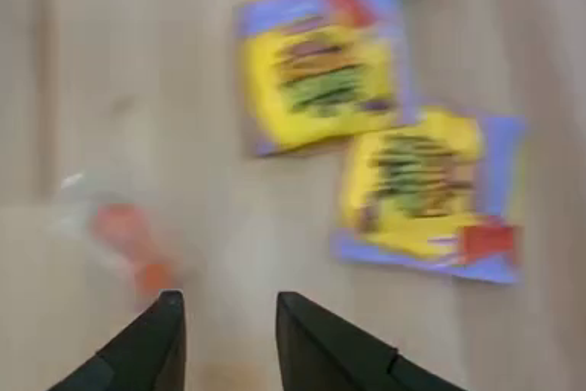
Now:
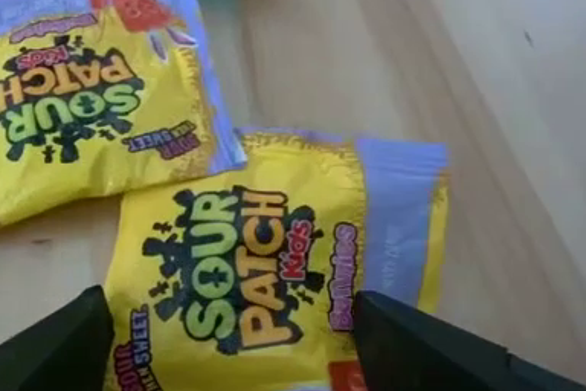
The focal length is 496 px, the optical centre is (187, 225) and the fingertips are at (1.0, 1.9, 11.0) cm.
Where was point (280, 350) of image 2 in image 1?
[438, 218]
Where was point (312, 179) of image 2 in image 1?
[458, 133]
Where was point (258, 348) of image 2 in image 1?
[428, 216]
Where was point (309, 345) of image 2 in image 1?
[453, 217]
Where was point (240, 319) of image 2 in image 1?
[421, 203]
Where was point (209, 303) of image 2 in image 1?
[404, 194]
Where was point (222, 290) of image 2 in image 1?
[410, 188]
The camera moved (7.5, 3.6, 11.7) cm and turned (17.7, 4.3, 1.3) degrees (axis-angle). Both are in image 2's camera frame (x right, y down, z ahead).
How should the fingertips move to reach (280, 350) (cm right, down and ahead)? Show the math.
Match in image 1: (438, 218)
Lens distortion: small
With the camera's turn undone = (438, 218) rotated by (-17.7, -4.3, -1.3) degrees = (404, 368)
Parallax in x = 404 - 280 = 124 px
Pixels from centre = 404 - 187 = 217 px
Depth = (focal length × move right - pixels from centre × move ahead) / parallax = (496 × 7.5 - 217 × 11.7) / 124 = (3720 - 2538.9) / 124 = 1181.1 / 124 = 9.5 cm
Right of the camera = (x - centre x) × depth / focal length = (280 - 187) × 9.5 / 496 = 1.8 cm
Down from the camera = (y - centre y) × depth / focal length = (350 - 225) × 9.5 / 496 = 2.4 cm
Offset = (right, down, depth) - fingertips = (1.8, 2.4, 9.5) - (1.0, 1.9, 11.0) = (0.8, 0.5, -1.5) cm
Between the fingers? yes
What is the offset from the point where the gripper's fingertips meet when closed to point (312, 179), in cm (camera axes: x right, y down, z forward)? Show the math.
Match in image 1: (458, 133)
Lens distortion: small
With the camera's turn undone = (458, 133) rotated by (-17.7, -4.3, -1.3) degrees = (408, 283)
Parallax in y = 283 - 179 = 104 px
Pixels from centre = 283 - 225 = 58 px
Depth = (focal length × move down - pixels from centre × move ahead) / parallax = (496 × 3.6 - 58 × 11.7) / 104 = (1785.6 - 678.6) / 104 = 1107 / 104 = 10.6 cm
Right of the camera = (x - centre x) × depth / focal length = (312 - 187) × 10.6 / 496 = 2.7 cm
Down from the camera = (y - centre y) × depth / focal length = (179 - 225) × 10.6 / 496 = -1.0 cm
Offset = (right, down, depth) - fingertips = (2.7, -1.0, 10.6) - (1.0, 1.9, 11.0) = (1.7, -2.9, -0.4) cm
Between the fingers? no
